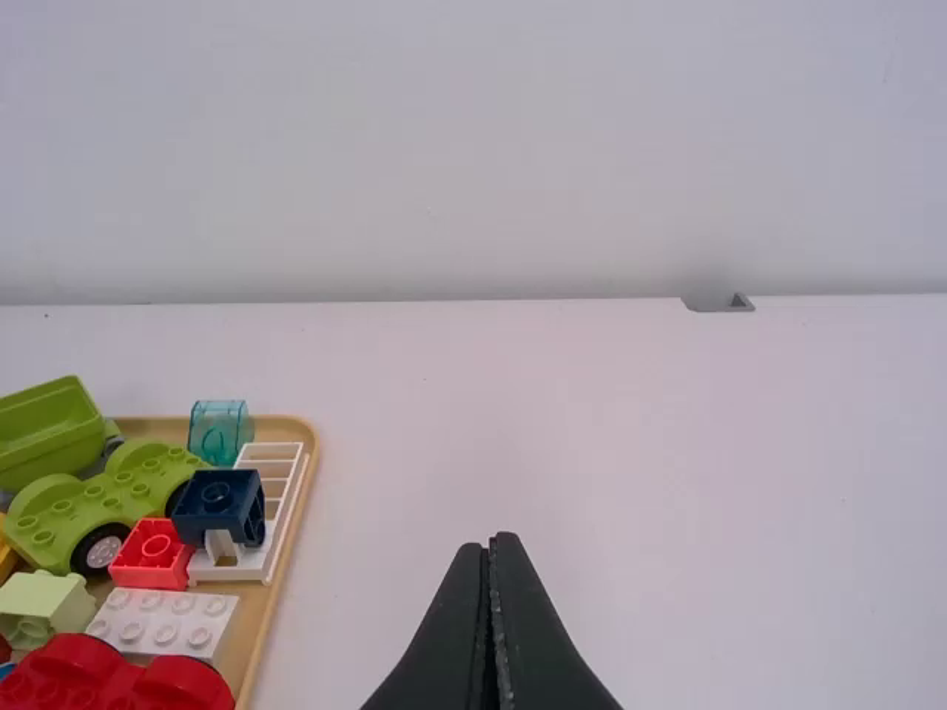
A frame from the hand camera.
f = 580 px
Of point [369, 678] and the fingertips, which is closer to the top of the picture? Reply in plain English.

The fingertips are closer to the top edge than point [369, 678].

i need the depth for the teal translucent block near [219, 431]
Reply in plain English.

About 0.369 m from the camera.

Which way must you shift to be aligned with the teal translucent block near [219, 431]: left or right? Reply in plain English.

Looks like left.

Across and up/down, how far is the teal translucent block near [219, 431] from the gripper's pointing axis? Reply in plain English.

The gripper should go 0.172 m to the left and 0.131 m down.

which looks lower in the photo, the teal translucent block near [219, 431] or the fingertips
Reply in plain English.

In the photo, the fingertips appear lower than the teal translucent block near [219, 431].

